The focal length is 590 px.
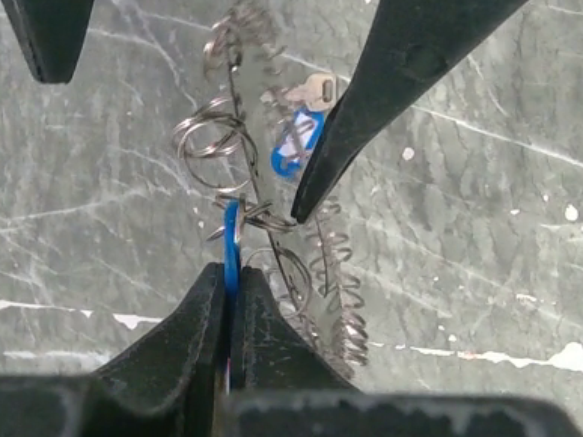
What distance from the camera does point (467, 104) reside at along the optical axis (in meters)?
0.34

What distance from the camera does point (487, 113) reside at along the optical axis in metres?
0.34

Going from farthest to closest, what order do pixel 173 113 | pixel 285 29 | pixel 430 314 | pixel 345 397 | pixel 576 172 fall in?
pixel 173 113, pixel 285 29, pixel 430 314, pixel 576 172, pixel 345 397

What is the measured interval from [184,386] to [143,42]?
379mm

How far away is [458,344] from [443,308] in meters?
0.02

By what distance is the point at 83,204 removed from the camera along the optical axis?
17.05 inches

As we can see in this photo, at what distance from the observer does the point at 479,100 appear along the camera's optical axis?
0.34 metres

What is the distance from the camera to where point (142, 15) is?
1.354ft

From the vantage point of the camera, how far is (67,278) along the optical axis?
1.441 ft

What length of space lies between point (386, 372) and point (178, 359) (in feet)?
0.97

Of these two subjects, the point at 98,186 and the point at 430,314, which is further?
the point at 98,186

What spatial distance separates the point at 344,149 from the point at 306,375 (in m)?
0.07

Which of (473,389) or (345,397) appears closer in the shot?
(345,397)

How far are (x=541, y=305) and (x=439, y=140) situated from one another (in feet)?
0.36

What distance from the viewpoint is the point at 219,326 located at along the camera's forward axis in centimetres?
10.3

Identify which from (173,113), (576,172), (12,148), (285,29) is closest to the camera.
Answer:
(576,172)

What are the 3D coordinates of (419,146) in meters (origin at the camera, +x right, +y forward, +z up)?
(0.076, 0.354, 0.043)

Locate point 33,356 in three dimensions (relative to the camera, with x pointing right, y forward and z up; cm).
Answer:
(-20.2, 45.2, -10.8)

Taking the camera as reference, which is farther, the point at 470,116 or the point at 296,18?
the point at 296,18

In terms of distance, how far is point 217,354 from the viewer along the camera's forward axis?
94 mm

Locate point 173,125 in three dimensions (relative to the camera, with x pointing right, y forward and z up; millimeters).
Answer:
(-82, 407, 64)

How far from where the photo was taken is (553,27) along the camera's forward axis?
33.0 cm

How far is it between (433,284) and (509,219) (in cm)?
5.7
